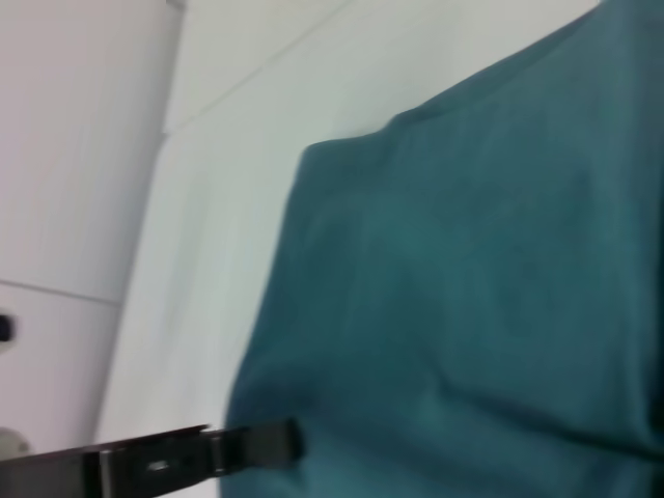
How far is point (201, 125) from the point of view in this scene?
0.669 meters

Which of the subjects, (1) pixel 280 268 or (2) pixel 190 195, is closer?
(1) pixel 280 268

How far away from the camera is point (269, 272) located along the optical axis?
446 millimetres

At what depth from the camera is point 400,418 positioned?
0.300 meters

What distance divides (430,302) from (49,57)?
63.6cm

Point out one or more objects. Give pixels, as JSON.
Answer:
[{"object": "thin black bar", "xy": [188, 452]}]

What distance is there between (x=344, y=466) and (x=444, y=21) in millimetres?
250

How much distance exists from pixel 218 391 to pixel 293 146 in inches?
7.74

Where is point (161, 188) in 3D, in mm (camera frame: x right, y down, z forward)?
(-206, -74, 736)

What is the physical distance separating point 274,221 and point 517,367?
262mm

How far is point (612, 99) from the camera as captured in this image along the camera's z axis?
250mm

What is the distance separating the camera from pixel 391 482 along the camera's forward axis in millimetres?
293

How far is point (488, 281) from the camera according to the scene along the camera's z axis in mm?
281

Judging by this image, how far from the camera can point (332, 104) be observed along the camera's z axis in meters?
0.444

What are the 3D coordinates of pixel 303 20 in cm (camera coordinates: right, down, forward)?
(-2.8, -19.0, 51.8)

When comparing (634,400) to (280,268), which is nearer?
(634,400)

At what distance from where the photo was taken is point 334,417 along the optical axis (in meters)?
0.339

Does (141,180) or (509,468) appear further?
(141,180)
